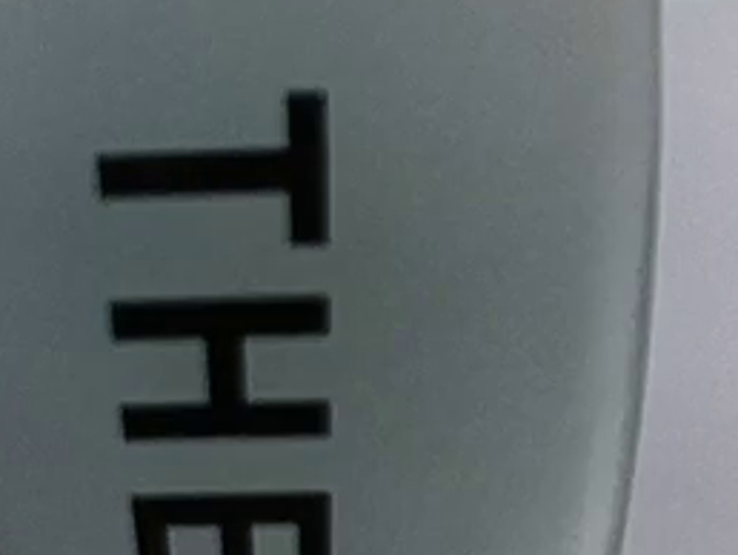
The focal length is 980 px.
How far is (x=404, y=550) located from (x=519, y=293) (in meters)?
0.02

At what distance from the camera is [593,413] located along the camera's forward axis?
0.06 m

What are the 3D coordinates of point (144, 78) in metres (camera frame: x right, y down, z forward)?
(-0.012, -0.011, 0.052)

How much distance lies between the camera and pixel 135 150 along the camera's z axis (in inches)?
2.07

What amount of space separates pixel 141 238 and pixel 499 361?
2.2 cm

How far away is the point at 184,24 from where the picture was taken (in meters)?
0.05

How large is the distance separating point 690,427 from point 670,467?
3.8 cm

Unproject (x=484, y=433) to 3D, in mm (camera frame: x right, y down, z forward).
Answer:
(7, 9, 59)

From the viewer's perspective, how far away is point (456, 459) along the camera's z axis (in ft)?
0.19

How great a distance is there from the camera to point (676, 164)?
2.425 ft

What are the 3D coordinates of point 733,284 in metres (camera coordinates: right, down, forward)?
(0.271, 0.005, 0.699)

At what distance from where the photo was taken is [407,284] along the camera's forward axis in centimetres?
5.6

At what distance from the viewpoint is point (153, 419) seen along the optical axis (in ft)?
0.18

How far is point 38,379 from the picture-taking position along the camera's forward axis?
0.06 meters

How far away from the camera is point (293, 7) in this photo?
52 mm
